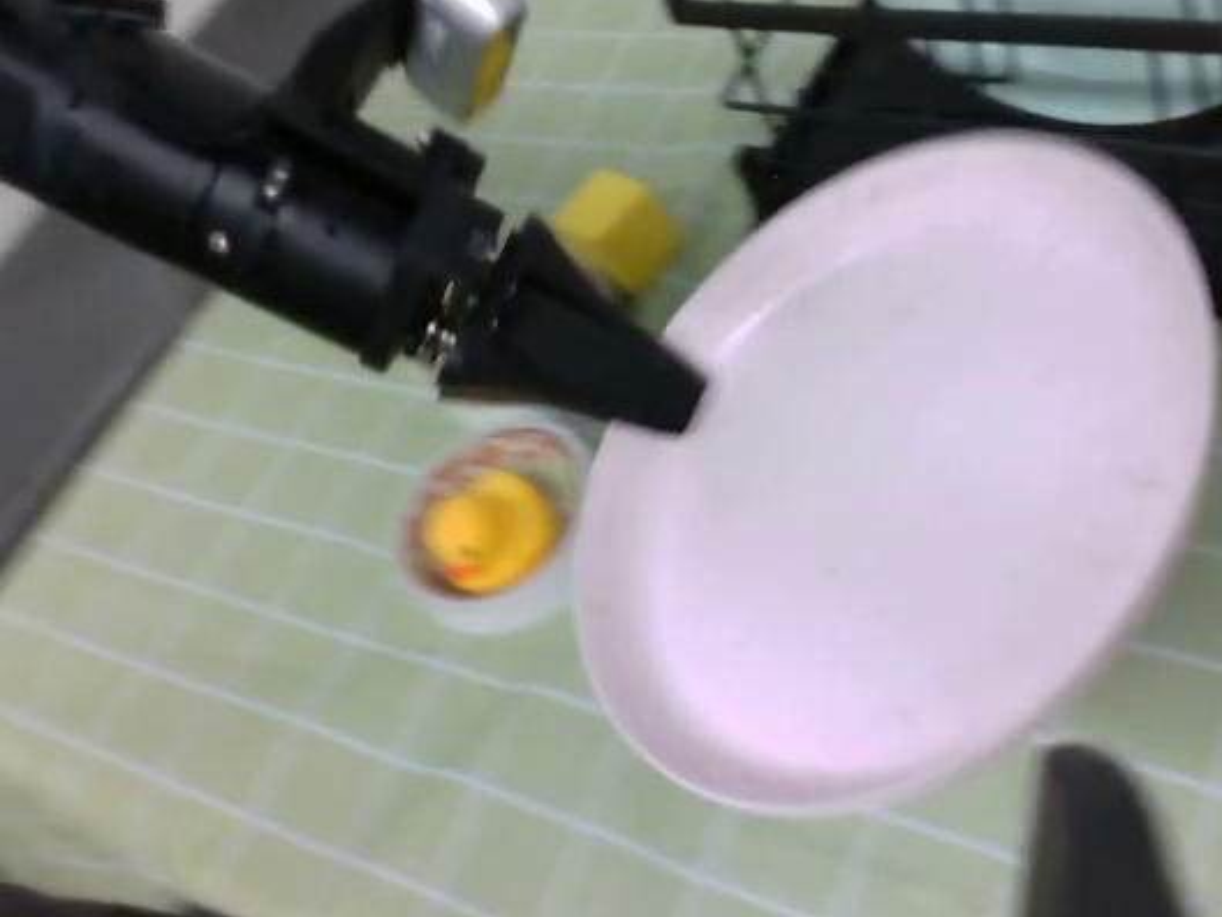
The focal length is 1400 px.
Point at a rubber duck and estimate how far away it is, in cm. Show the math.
Location: (491, 531)
Edges: (441, 563), (545, 499)
Apparent size = √((545 - 441)² + (563 - 499)²) = 122 px
True size ≈ 4.7 cm
Distance = focal length · true size / apparent size = 1400 · 4.7 / 122 = 53.9 cm
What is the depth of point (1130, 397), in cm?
35.2
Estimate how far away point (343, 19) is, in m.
0.405
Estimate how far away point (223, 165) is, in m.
0.356
